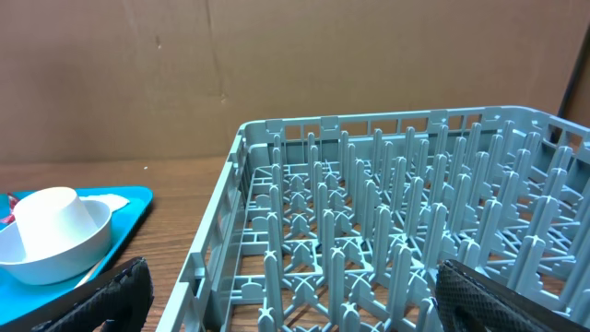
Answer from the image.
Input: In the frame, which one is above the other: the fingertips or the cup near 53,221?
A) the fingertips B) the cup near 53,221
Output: B
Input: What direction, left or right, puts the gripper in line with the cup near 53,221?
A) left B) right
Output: A
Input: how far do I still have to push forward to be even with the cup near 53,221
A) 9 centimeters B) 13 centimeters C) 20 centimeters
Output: C
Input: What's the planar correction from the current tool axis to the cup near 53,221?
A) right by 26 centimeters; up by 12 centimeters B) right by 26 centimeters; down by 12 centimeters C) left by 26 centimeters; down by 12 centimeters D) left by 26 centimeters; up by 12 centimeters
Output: C
